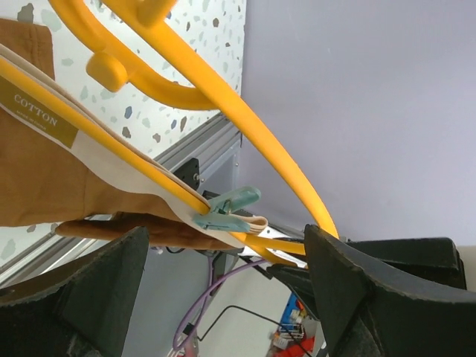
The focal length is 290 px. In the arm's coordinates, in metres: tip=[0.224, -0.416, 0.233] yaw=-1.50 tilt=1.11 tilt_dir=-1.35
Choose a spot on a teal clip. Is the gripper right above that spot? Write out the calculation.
Teal clip: pixel (219, 219)
Spot straight below the gripper: (106, 180)
Offset right in the picture ≈ 0.015 m
Offset up in the picture ≈ -0.015 m
Picture right, in the arm's axes = (cos(yaw), sin(yaw)) = (cos(-1.50), sin(-1.50)) = (0.071, -0.997)
Picture up, in the arm's axes = (-sin(yaw), cos(yaw)) = (0.997, 0.071)
Move = offset right × picture right + offset up × picture up = 0.015 × (0.071, -0.997) + (-0.015) × (0.997, 0.071) = (-0.014, -0.016) m
Target = tip + move = (0.224, -0.416) + (-0.014, -0.016) = (0.210, -0.432) m
Distance to move = √((-0.014)² + (-0.016)²) = 0.021 m
Lined up (within 0.02 m)? 0.021 ≥ 0.02, so no
